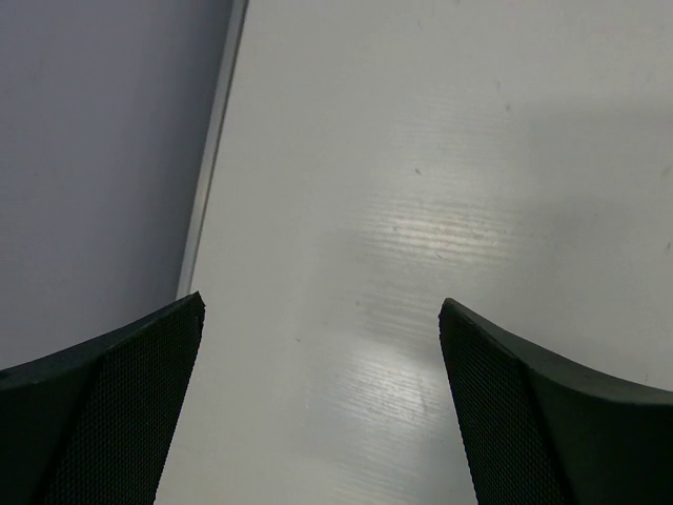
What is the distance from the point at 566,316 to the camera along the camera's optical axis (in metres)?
0.226

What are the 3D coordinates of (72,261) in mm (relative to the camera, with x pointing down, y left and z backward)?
(4, 169, -262)

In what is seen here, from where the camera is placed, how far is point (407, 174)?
260 millimetres

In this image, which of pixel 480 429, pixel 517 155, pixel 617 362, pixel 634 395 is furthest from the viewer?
pixel 517 155

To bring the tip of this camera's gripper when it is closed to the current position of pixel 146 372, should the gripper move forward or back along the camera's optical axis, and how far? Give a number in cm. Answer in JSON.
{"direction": "back", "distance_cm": 4.4}

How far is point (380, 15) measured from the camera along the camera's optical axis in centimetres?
27.6

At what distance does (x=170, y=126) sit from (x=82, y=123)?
0.073m

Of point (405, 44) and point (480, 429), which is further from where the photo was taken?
point (405, 44)

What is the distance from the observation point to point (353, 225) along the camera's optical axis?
0.268 meters

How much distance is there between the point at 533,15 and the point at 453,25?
0.153 feet

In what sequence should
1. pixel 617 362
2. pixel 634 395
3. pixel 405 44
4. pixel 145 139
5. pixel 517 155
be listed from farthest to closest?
pixel 145 139 > pixel 405 44 > pixel 517 155 > pixel 617 362 > pixel 634 395

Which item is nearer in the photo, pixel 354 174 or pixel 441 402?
pixel 441 402

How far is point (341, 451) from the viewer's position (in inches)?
10.06

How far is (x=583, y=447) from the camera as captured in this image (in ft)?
0.204

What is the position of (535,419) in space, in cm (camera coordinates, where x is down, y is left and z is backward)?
(3.1, -3.8, -7.6)

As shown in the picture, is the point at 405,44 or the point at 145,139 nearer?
the point at 405,44

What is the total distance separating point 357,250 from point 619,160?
0.157 m

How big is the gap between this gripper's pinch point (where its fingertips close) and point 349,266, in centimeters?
11.8

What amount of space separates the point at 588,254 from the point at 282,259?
0.605ft

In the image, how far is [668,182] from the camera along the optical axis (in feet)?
0.712

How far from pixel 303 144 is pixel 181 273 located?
0.431 feet

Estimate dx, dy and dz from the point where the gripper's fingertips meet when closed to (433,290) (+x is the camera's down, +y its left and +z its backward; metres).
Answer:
(0.004, -0.066, -0.099)

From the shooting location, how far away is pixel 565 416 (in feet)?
0.220

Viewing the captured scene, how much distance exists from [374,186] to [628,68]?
15.6 cm

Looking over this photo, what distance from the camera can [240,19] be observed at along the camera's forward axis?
1.043 ft

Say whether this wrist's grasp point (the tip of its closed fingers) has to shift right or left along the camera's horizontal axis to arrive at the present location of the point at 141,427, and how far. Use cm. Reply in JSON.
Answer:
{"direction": "left", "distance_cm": 4.3}

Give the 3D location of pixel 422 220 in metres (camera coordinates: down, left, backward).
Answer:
(-0.021, -0.054, -0.255)
